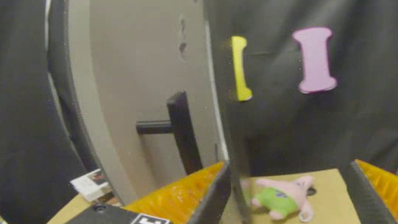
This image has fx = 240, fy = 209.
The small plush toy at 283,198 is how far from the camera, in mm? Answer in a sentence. The small plush toy at 283,198 appears at a camera distance of 681 mm.
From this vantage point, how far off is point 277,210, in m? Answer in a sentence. Relative to the camera, point 277,210 sits at a depth of 0.674 m.
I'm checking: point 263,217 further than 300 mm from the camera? Yes
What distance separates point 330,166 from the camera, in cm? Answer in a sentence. The range from the camera to point 330,166 is 104.6 cm.
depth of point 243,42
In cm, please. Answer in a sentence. From the lens, point 243,42 is about 97.6 cm away.
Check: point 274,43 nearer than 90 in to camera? Yes
